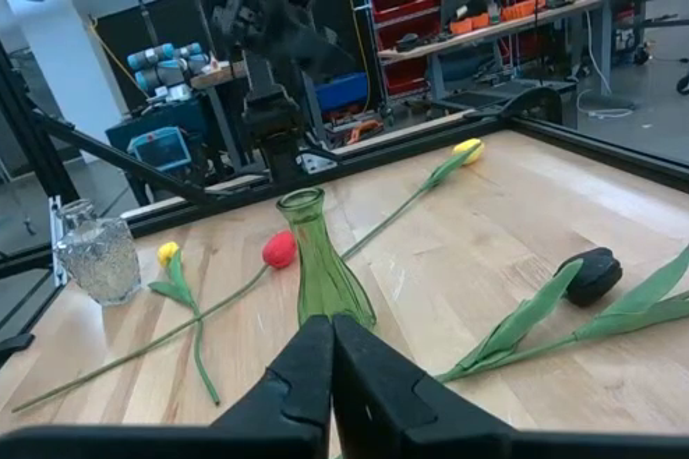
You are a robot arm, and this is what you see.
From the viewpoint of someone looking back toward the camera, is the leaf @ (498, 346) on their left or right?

left

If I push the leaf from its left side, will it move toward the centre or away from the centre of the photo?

away from the centre

